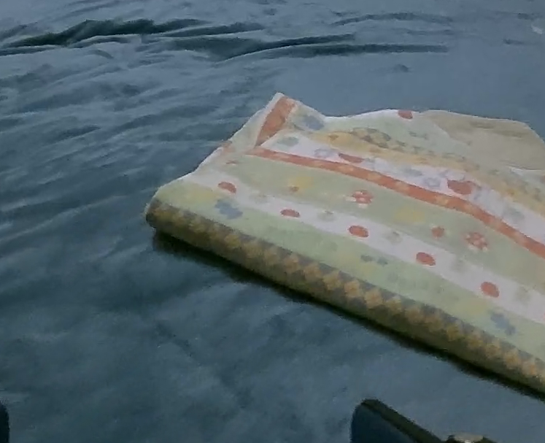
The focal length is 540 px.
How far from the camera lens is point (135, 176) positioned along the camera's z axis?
331 millimetres

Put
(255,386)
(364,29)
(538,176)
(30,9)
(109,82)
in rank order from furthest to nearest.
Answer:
1. (30,9)
2. (364,29)
3. (109,82)
4. (538,176)
5. (255,386)

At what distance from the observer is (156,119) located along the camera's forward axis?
0.422 meters

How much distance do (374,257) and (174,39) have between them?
1.570ft

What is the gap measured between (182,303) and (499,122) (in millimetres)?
275

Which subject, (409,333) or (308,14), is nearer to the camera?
(409,333)

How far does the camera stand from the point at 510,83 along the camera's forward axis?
506 mm

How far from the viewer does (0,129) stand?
0.435m

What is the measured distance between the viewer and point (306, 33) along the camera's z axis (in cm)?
61.2

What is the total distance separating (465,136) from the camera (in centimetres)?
35.5

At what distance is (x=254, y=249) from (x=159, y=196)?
56mm

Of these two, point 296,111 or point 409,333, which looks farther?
point 296,111

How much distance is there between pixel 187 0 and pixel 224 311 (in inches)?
25.06

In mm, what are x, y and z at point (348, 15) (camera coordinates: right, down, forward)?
(108, -273, 685)

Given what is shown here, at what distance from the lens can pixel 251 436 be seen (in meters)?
0.193

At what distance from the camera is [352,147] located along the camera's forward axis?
322mm

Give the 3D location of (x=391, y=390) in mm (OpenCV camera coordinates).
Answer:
(51, 69, 215)

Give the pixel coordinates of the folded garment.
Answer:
(435, 243)
